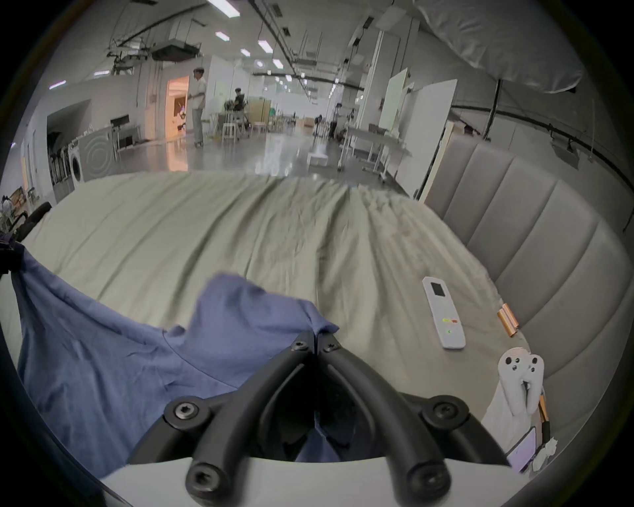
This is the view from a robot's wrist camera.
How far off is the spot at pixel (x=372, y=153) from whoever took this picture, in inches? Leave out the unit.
158.1
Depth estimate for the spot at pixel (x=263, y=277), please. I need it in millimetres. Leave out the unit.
274
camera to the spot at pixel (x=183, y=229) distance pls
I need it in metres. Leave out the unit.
0.319
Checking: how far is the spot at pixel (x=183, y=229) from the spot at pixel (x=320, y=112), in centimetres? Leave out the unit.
689.0
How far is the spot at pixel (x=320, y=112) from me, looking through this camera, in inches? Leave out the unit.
206.7
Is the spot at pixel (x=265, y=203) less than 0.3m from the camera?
no
